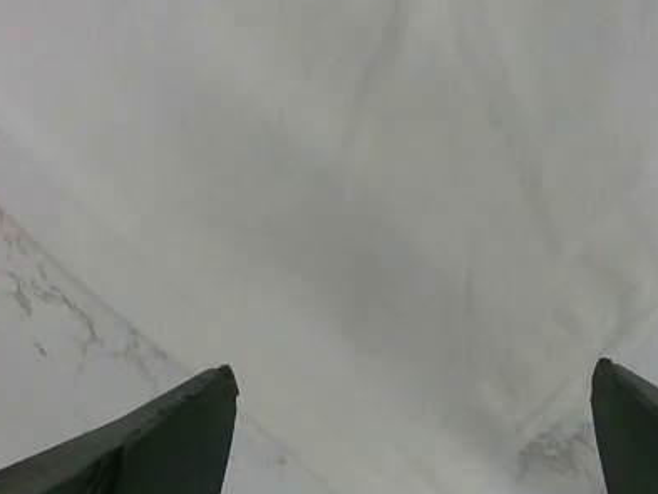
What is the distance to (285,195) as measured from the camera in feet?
0.830

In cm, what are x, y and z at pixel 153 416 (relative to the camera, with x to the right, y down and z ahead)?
(-2.9, 2.8, 11.2)

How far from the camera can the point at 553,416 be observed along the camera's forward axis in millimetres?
235

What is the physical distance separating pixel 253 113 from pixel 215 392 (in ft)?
0.461

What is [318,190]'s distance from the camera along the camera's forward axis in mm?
249

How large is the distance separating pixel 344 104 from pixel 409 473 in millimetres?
144

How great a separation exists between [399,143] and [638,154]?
8.3cm

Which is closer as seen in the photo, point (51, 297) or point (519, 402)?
point (519, 402)

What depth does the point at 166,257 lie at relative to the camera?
0.271 meters

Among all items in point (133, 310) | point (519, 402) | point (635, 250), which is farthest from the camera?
point (133, 310)

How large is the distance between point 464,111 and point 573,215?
0.053 meters

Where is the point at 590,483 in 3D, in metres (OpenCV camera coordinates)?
(0.100, 0.091, 0.235)

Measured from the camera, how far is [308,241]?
0.829ft

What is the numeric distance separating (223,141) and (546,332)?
0.140 m

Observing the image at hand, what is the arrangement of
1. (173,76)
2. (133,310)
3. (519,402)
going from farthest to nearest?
(133,310) > (173,76) > (519,402)

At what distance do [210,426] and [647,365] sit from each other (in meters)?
0.166

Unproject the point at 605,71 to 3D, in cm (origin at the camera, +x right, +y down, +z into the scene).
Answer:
(9.2, -5.9, 21.3)

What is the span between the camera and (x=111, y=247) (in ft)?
0.910

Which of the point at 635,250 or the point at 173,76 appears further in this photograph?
the point at 173,76

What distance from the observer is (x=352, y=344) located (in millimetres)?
254

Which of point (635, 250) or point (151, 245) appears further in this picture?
point (151, 245)

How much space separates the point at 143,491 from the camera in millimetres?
101

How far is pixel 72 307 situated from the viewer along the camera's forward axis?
28.7 cm
